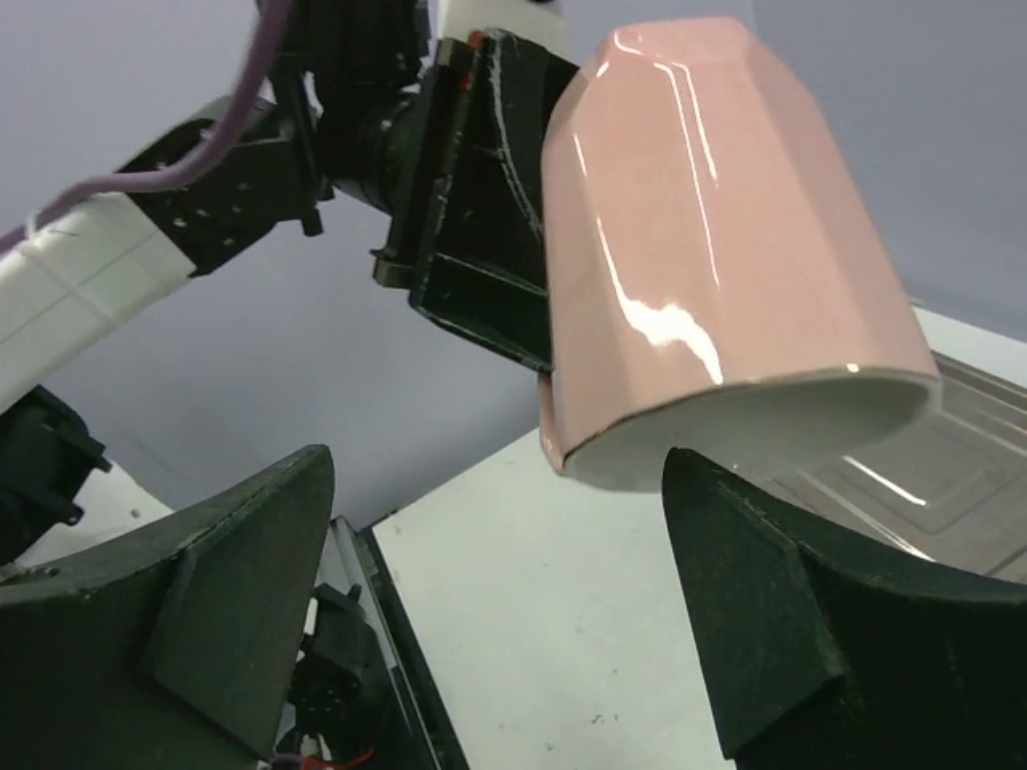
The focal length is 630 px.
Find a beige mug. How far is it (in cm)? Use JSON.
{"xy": [735, 324], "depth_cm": 12.3}
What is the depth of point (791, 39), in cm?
73.2
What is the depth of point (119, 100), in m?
0.538
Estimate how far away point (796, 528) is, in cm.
9.3
